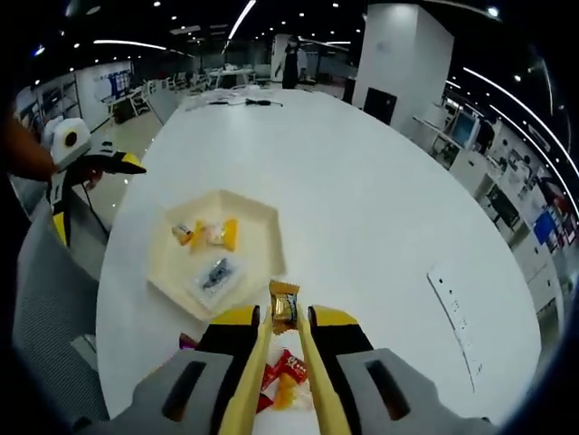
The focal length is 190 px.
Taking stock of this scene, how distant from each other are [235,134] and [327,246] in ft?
1.596

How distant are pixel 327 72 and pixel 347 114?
16.997ft

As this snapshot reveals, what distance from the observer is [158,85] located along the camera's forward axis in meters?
3.756

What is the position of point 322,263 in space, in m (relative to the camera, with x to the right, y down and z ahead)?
(0.056, 0.062, 0.283)

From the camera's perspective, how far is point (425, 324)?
0.689ft

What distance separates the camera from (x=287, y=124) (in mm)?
669

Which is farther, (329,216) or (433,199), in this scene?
(433,199)

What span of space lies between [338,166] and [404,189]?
20.0 cm

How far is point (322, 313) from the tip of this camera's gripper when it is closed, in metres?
0.038

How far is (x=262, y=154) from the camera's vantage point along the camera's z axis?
488 mm

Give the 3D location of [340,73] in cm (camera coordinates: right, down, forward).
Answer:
(156.5, -423.5, 408.5)

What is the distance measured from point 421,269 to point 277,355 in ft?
0.940

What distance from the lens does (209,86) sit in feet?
13.176

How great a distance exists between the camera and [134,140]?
2540 mm

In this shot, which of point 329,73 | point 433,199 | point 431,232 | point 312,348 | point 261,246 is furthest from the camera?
point 329,73

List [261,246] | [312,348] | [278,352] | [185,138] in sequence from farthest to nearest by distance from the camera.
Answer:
[185,138] > [261,246] > [278,352] > [312,348]

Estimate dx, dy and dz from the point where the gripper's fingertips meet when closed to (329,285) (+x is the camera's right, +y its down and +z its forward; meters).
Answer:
(0.051, 0.035, 0.130)

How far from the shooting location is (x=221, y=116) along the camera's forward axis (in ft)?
2.354

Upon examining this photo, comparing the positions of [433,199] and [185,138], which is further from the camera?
[185,138]

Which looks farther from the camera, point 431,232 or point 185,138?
point 185,138

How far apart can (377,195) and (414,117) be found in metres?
2.319

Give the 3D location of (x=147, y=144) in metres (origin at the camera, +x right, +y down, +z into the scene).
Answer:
(-2.318, -1.306, 2.405)

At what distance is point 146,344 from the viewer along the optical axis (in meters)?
0.163

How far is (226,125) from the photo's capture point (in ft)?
2.083

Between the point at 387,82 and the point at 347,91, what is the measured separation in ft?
3.185

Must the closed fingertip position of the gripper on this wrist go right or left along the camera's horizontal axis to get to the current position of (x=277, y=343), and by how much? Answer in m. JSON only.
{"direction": "left", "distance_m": 0.022}

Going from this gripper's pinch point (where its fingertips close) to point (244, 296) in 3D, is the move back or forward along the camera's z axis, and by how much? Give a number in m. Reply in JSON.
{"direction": "forward", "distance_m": 0.094}
